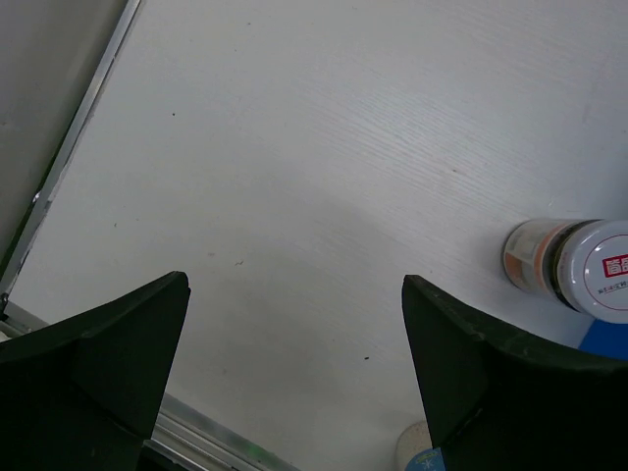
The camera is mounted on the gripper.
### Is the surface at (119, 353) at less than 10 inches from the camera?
yes

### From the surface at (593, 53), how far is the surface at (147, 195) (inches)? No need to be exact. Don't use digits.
fifteen inches

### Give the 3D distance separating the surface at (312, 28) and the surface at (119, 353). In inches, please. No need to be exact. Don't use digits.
twelve inches

